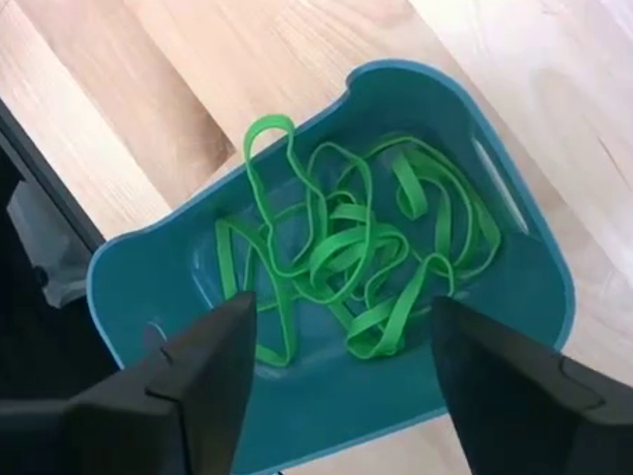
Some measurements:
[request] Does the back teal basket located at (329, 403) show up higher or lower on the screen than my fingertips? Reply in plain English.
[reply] The back teal basket located at (329, 403) is lower in the photo.
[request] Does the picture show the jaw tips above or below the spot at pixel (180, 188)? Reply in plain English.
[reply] In the picture, the jaw tips are below the spot at pixel (180, 188).
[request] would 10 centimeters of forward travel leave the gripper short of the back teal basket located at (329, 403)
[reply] no
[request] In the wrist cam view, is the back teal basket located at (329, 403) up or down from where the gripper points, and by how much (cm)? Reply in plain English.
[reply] Should be 7.0 centimeters down.
